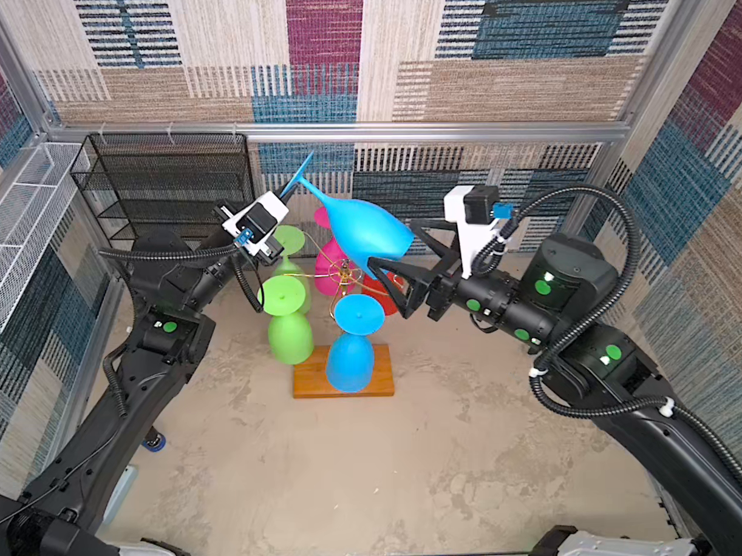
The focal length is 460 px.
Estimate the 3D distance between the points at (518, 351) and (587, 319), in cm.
66.6
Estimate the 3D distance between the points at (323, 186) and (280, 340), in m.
0.467
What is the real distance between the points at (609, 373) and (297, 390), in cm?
63.4
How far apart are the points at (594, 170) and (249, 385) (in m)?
0.917
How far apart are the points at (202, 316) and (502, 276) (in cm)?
34.0
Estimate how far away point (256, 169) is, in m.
1.057
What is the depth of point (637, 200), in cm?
95.3
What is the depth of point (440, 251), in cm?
58.6
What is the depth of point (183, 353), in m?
0.519
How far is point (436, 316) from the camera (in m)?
0.517
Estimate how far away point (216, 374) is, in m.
1.016
